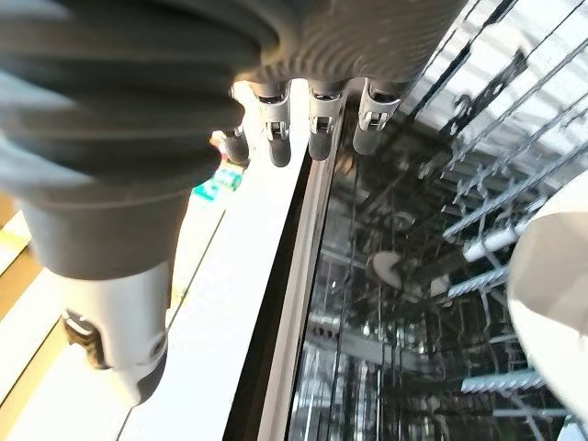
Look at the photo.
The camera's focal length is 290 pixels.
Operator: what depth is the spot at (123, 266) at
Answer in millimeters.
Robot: roughly 62 mm
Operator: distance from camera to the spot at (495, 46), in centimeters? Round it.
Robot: roughly 38 cm
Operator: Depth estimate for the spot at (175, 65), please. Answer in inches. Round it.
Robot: roughly 2 in
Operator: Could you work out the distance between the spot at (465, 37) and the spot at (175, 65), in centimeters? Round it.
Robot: roughly 48 cm
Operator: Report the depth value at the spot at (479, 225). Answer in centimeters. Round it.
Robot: roughly 36 cm
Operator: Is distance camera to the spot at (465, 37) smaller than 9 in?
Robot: no
